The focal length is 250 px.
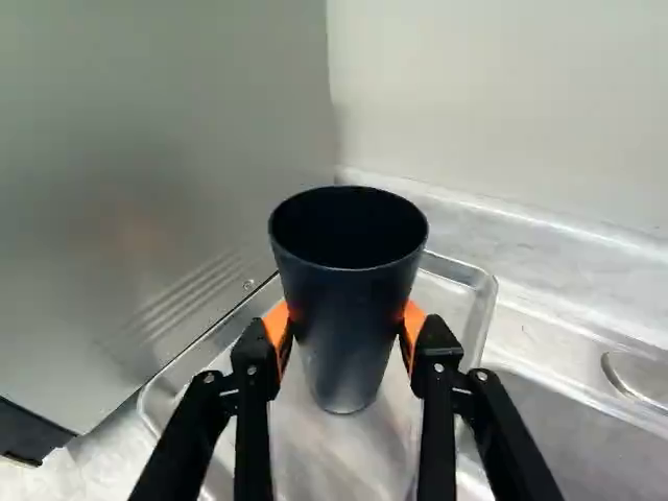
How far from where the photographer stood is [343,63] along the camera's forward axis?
31.3cm

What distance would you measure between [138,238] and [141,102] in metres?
0.09

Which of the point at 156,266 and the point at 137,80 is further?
the point at 156,266

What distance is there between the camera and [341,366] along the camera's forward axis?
0.14 metres

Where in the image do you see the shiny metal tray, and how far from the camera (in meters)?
(475, 285), 0.312 meters

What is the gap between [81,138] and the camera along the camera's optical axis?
0.425 feet

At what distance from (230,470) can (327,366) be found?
138mm

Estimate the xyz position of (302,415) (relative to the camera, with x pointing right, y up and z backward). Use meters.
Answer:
(-0.036, -0.137, -0.220)

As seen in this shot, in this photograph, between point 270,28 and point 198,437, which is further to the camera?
point 270,28

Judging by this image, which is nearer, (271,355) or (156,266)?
(271,355)

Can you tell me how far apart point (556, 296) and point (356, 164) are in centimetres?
32.0

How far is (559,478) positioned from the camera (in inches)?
7.56

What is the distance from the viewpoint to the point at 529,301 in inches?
12.25

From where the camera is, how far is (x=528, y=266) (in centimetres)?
30.7

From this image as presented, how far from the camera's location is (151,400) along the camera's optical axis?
0.684ft

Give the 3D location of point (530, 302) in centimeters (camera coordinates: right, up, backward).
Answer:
(23.5, -5.1, -31.0)

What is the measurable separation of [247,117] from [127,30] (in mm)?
87

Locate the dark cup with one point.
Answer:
(347, 283)

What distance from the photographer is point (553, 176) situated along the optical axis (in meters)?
0.27
